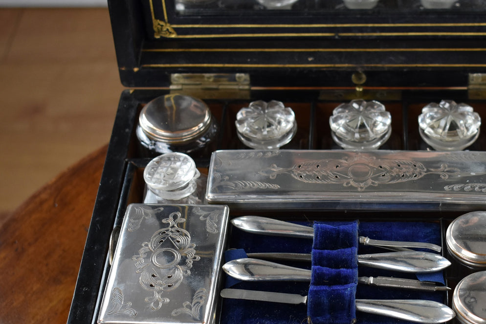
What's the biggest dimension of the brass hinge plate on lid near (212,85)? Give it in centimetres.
4.9 centimeters
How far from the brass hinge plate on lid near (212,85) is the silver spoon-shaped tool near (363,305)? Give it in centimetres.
20.3 centimeters
